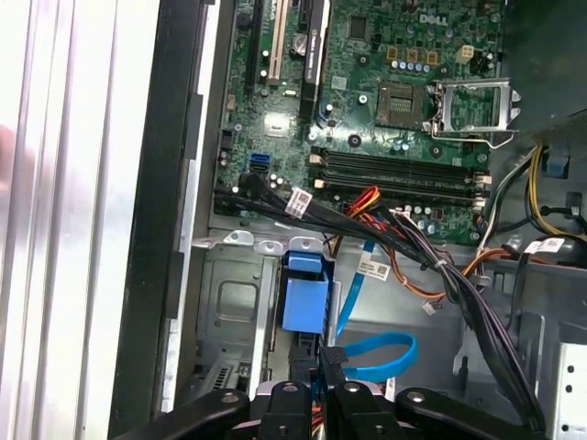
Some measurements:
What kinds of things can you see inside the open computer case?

A circuit board, memory slots, bundled wires, a flat cable, a plastic latch and metal brackets

how far is it the surface at (517, 132) to the surface at (391, 224)
I need it in centimetres. A rough figure will do. Spell it out.

fourteen centimetres

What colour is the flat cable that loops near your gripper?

Blue

what is distance between the surface at (105, 112) and the green motherboard at pixel (385, 82)
I need it in centimetres. A rough figure will do. Spell it out.

twenty-six centimetres

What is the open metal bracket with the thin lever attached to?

The green circuit board

If I'm looking through this camera, how far away is the surface at (105, 112), in centimetres? A rough figure will do. Spell it out.

thirty-four centimetres

Is the surface at (174, 361) or the surface at (34, 71) the nearer one?

the surface at (174, 361)

